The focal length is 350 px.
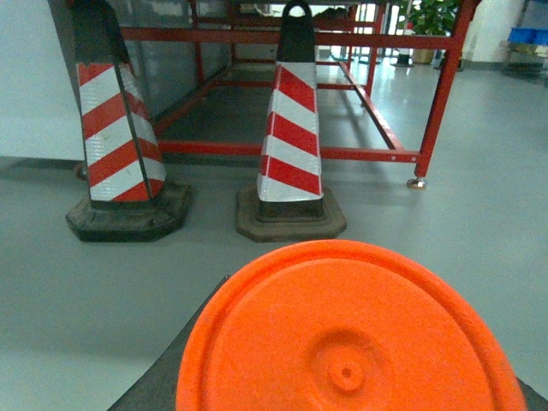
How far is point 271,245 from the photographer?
3.502ft

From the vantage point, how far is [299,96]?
3.223 feet

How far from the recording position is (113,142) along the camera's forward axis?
996 millimetres

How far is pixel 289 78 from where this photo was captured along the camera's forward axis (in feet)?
3.152

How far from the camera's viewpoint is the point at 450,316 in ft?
0.245

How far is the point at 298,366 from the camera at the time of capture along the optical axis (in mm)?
83

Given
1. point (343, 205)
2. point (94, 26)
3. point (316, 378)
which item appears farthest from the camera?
point (343, 205)

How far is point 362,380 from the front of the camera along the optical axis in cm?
8.1

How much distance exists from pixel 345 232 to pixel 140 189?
665mm

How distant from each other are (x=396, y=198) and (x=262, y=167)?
57.8 cm

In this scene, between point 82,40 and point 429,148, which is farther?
point 429,148

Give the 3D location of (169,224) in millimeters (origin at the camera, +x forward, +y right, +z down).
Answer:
(1081, -348, 37)

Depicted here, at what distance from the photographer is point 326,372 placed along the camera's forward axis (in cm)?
8.3

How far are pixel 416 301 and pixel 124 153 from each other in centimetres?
107.3

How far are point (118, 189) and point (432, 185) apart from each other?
1.217m

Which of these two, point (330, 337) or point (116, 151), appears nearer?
point (330, 337)

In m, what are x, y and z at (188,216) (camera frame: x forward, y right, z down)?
(1.209, -0.320, 0.012)

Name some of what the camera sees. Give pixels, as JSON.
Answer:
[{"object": "capacitor", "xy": [325, 325]}]
